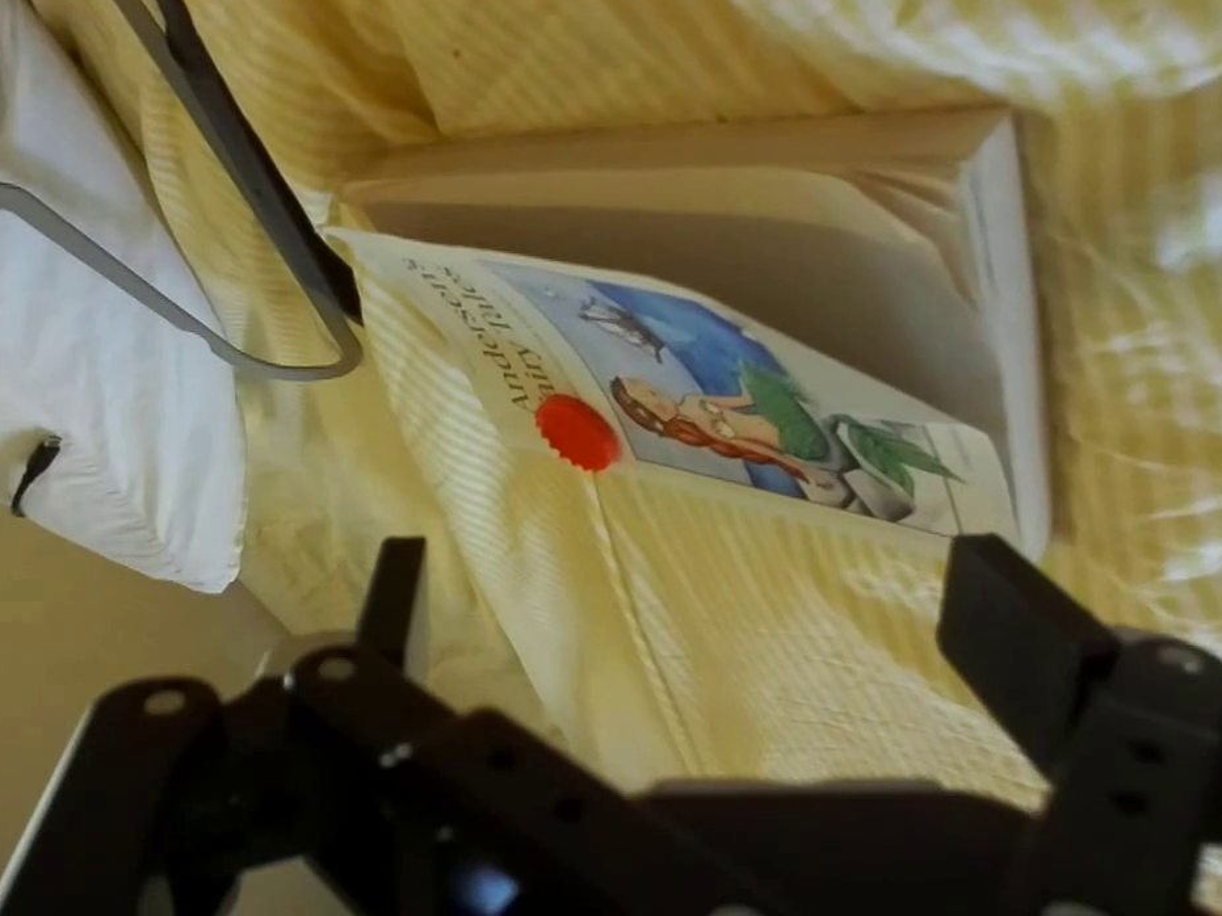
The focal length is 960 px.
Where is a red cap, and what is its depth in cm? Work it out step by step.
Location: (572, 425)
Endpoints: (545, 400), (610, 465)
Size in pixels = √((610 − 545)² + (465 − 400)²) = 92 px
Real size ≈ 3.2 cm
Distance from the camera = focal length × real size ÷ size in pixels = 960 × 3.2 ÷ 92 = 33.4 cm
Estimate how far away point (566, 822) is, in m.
0.083
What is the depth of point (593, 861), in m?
0.077
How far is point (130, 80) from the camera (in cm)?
44.5
